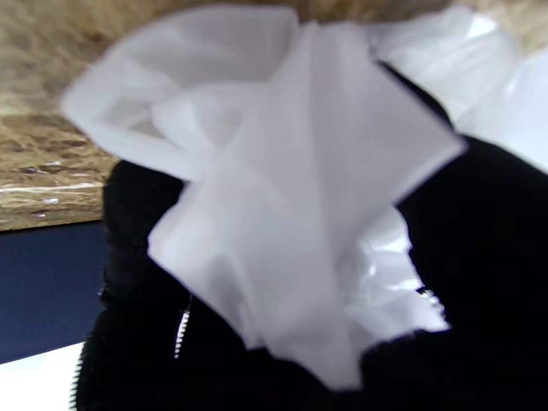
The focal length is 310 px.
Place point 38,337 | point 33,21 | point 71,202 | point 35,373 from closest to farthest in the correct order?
point 33,21 → point 71,202 → point 38,337 → point 35,373

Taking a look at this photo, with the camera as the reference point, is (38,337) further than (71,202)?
Yes

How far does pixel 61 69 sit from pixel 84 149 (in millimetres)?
43

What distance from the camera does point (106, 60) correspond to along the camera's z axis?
0.065m

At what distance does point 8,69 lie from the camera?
0.063 metres

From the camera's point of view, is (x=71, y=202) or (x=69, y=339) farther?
(x=69, y=339)

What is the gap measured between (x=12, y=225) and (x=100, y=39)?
0.175 metres

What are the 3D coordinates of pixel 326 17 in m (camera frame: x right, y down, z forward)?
(0.012, -0.041, 0.067)

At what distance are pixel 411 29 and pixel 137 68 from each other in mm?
64

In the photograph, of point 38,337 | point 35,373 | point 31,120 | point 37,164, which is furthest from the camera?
point 35,373

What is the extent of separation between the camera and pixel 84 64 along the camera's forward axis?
0.065 meters

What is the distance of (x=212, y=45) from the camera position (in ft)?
0.211

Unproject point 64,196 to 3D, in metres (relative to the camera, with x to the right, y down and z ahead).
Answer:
(-0.096, -0.004, 0.147)

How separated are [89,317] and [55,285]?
2.9 cm

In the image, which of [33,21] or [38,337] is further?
[38,337]

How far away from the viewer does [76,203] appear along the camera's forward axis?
0.539 ft

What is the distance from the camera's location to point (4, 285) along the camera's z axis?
0.186 m

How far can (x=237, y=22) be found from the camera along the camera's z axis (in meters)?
0.063

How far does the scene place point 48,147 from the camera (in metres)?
0.098

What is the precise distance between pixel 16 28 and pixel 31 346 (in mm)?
198

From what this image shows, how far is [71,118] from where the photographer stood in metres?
0.082

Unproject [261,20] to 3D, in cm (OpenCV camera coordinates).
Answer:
(-0.3, -3.8, 6.4)

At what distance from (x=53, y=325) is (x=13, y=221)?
0.066m
